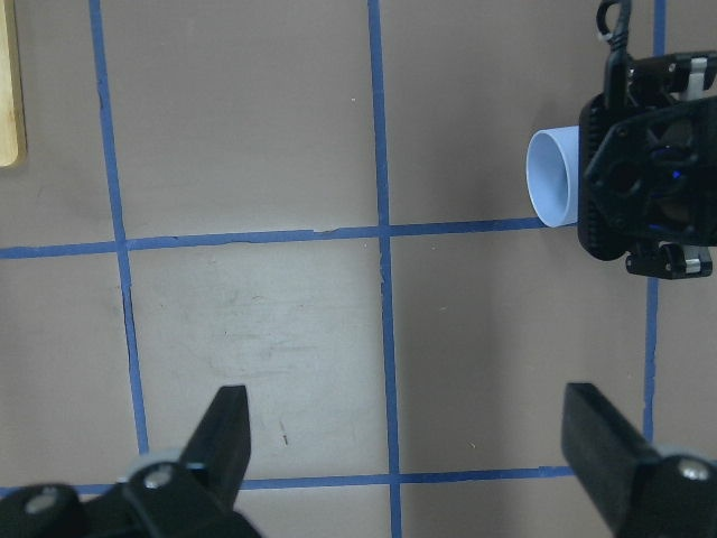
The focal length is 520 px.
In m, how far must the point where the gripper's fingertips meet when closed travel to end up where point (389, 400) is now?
0.340

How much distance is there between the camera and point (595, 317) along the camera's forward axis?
0.474m

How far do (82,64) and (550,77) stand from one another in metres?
0.401

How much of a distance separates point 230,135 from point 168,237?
0.350 feet

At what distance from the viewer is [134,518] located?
8.9 centimetres

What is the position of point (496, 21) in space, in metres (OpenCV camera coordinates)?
(0.108, -0.205, 0.438)

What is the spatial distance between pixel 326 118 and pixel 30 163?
265 mm

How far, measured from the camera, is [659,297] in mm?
471

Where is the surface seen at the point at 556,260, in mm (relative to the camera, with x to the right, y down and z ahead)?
(168, -6, 467)

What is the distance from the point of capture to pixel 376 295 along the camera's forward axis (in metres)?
0.474

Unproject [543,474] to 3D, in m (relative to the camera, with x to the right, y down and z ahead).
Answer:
(0.167, 0.197, 0.496)

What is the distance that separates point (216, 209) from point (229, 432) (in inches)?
14.42

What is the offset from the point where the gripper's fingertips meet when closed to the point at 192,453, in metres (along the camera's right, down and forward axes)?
(-0.048, 0.000, -0.049)

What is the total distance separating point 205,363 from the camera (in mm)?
486

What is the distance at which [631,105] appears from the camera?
0.292 m

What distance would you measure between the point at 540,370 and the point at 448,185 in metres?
0.190

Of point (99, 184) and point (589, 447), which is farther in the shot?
point (99, 184)

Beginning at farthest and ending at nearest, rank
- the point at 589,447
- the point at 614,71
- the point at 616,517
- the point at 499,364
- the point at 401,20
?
the point at 499,364
the point at 401,20
the point at 614,71
the point at 589,447
the point at 616,517

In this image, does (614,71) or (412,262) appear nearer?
(614,71)

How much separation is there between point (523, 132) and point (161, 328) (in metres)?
0.368

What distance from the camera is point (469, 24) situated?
1.440 feet

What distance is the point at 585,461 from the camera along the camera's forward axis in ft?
0.423

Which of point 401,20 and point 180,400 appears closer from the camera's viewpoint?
point 401,20

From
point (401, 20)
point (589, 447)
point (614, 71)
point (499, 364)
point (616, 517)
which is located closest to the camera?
point (616, 517)

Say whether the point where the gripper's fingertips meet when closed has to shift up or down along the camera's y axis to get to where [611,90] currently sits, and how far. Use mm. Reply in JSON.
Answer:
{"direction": "up", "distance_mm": 137}

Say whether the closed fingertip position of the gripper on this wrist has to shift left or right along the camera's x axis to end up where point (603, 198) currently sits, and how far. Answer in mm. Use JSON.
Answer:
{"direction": "right", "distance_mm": 107}

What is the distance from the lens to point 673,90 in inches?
11.47
